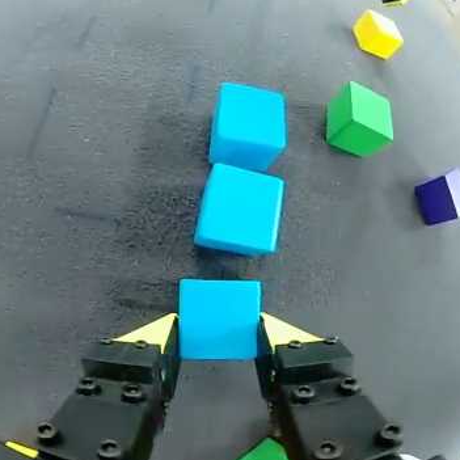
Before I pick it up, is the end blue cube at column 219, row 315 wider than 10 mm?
Yes.
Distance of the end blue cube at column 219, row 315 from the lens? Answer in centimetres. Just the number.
9.5
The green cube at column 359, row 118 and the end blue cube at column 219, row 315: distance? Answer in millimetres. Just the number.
120
